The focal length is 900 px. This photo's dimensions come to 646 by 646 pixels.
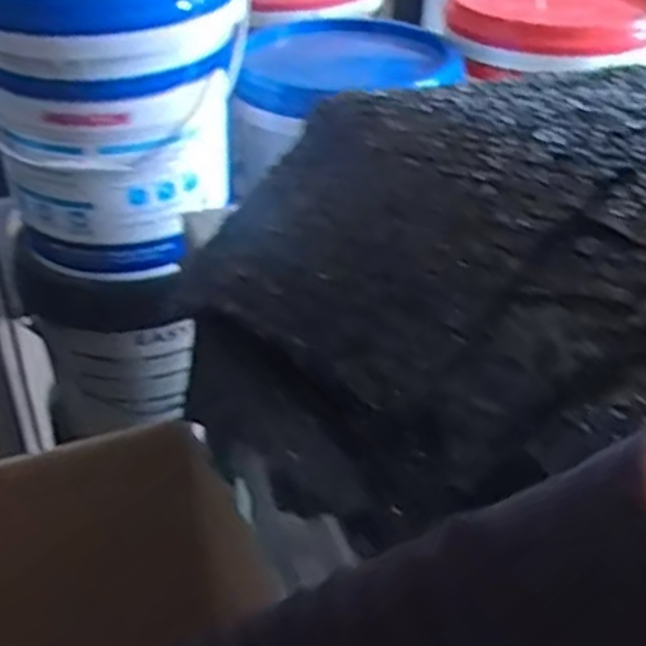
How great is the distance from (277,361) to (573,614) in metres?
0.266

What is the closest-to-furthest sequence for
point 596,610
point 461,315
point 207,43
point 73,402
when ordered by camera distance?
point 596,610 < point 461,315 < point 207,43 < point 73,402

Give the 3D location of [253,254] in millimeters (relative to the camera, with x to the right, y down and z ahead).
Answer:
(-41, -40, 525)

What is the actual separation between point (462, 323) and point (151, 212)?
68.7 cm

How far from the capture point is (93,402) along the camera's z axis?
1.233 meters

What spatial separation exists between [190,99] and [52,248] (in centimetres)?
24.5

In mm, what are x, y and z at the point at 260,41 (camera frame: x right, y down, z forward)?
(-86, -390, 1248)

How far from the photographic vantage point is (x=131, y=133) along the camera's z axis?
3.112 ft

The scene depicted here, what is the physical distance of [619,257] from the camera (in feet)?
1.318

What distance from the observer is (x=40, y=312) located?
3.723 ft

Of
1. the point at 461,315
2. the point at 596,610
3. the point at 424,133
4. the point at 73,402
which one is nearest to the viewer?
the point at 596,610

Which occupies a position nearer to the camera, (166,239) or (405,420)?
(405,420)

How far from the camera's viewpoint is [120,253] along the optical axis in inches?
41.72

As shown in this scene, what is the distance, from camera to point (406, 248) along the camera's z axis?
460 mm

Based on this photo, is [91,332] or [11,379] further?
[11,379]

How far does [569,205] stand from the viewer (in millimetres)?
431

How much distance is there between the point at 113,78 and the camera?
2.988 ft

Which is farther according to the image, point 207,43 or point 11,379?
point 11,379

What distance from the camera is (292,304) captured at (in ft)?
1.616

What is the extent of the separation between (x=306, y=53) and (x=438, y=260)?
90.4cm

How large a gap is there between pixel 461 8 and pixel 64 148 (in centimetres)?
67.8

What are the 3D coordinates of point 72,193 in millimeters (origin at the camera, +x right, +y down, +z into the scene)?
(-281, -145, 1006)

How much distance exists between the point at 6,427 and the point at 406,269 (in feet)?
3.525
